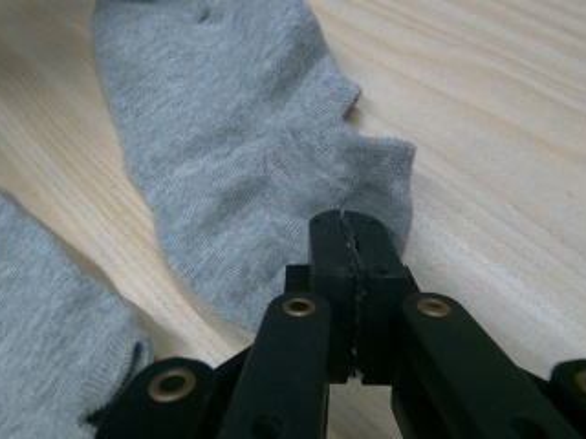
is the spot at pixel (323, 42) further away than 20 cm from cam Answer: No.
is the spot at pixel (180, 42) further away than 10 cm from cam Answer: Yes.
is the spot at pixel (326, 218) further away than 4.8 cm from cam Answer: Yes.
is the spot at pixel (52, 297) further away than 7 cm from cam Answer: Yes.
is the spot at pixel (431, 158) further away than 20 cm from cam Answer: No.
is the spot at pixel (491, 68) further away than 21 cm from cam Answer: No.
